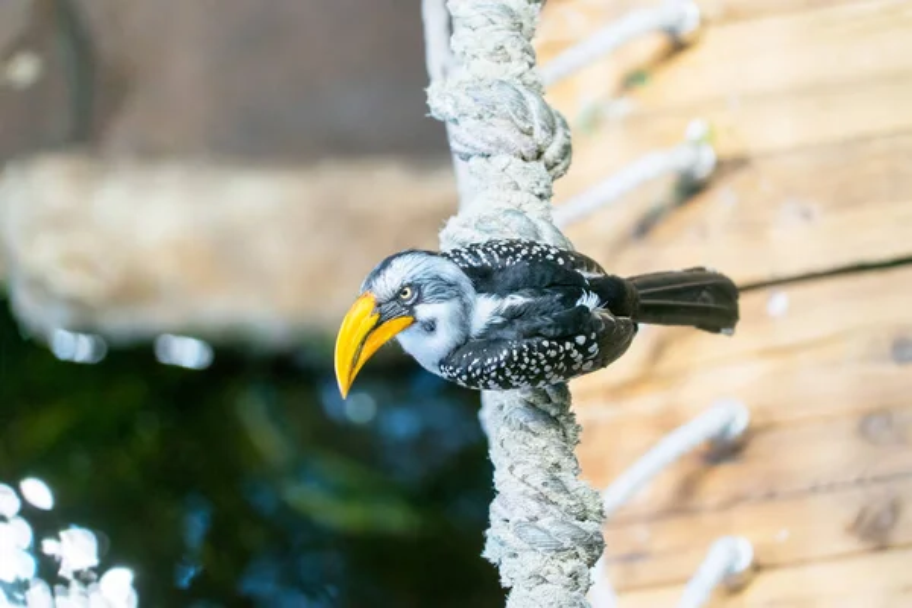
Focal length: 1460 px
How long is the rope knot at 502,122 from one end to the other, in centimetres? About 12.6cm.
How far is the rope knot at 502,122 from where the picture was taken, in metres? That's 1.210m.
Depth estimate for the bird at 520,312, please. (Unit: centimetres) Maybe 122.3cm.
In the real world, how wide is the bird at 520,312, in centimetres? About 12.5cm across.
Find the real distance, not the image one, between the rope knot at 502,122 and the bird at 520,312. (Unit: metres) Looks like 0.159m.
